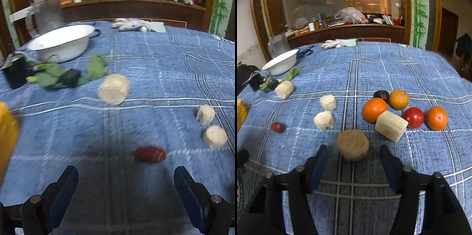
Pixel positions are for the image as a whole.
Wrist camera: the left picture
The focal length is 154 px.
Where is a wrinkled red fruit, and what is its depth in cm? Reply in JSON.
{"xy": [150, 154], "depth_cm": 13.1}
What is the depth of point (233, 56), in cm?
30.0
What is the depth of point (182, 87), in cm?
21.0
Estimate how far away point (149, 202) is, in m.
0.116
